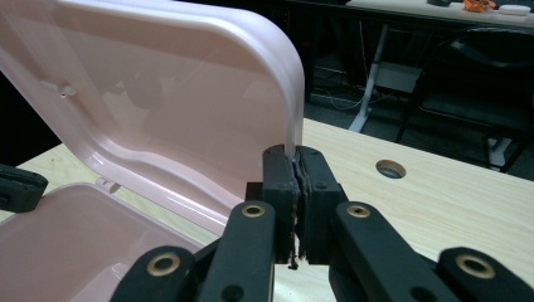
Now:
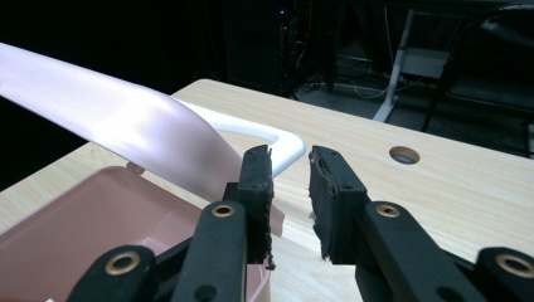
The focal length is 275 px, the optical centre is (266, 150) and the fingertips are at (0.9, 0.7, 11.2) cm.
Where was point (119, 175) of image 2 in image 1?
[86, 193]
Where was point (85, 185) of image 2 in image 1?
[46, 204]
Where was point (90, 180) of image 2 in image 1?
[52, 198]
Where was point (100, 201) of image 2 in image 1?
[61, 224]
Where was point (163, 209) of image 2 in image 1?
[135, 231]
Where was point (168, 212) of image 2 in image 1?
[141, 234]
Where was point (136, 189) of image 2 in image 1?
[105, 209]
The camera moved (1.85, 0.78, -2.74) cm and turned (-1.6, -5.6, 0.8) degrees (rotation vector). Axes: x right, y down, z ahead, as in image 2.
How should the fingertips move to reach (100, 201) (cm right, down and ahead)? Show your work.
Match in image 1: (61, 224)
Lens distortion: small
Without the rotation = (61, 224) rotated by (1.6, 5.6, -0.8) degrees = (102, 214)
Shift in y = 214 − 201 = 13 px
Pixels from centre = 214 − 150 = 64 px
Depth = (focal length × move down − pixels from centre × move ahead) / shift = (275 × 0.78 − 64 × (-2.74)) / 13 = (214.5 − (-175.36)) / 13 = 389.86 / 13 = 30.0 cm
Right of the camera ≈ -18.4 cm
Down from the camera ≈ 5.7 cm
From the fingertips = (right, down, depth) − fingertips = (-18.4, 5.7, 30.0) − (0.9, 0.7, 11.2) = (-19.3, 5.0, 18.8) cm
If I closed now, would that point be between the fingertips? no
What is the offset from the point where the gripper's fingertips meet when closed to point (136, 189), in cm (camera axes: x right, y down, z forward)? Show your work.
Match in image 1: (105, 209)
Lens distortion: small, but the point shifts too little to triangulate reliably
Estimated depth ≈ 29.1 cm
Right of the camera = (x − centre x) × depth / focal length = (136 − 266) × 29.1 / 275 = -13.8 cm
Down from the camera = (y − centre y) × depth / focal length = (189 − 150) × 29.1 / 275 = 4.1 cm
From the fingertips = (right, down, depth) − fingertips = (-13.8, 4.1, 29.1) − (0.9, 0.7, 11.2) = (-14.7, 3.4, 17.9) cm
If I closed now, would that point be between the fingertips? no
